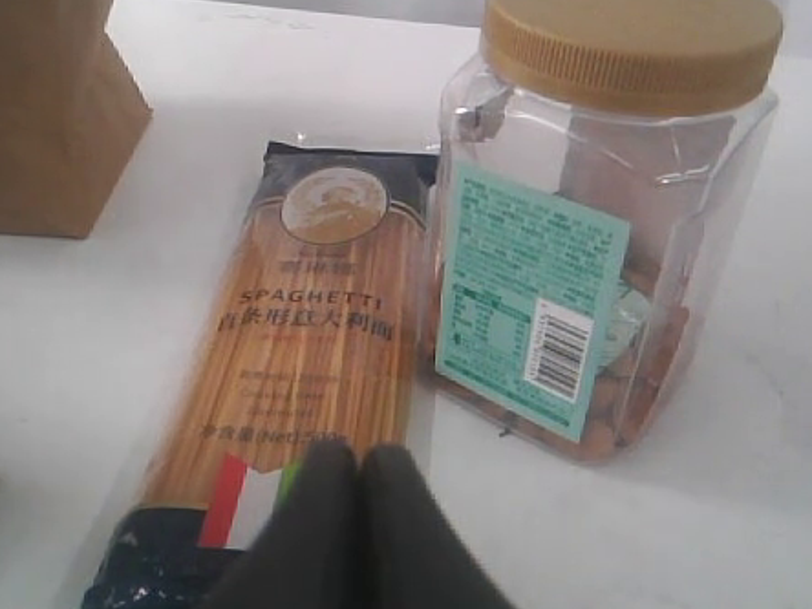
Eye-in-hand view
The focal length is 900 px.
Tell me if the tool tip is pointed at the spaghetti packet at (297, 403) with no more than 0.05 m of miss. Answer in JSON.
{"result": false}

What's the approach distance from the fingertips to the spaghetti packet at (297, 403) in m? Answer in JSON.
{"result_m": 0.190}

